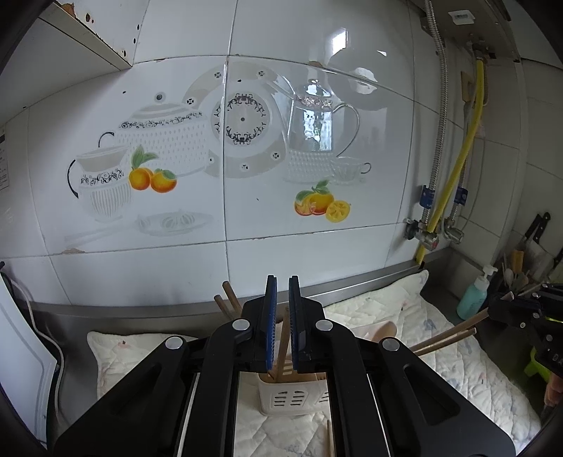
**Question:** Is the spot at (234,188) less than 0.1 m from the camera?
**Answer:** no

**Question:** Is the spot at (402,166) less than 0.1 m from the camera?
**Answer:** no

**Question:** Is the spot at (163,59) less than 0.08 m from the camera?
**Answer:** no

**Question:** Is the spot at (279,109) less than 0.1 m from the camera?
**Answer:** no

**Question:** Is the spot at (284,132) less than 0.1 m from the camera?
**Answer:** no

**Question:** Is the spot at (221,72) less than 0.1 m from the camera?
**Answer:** no

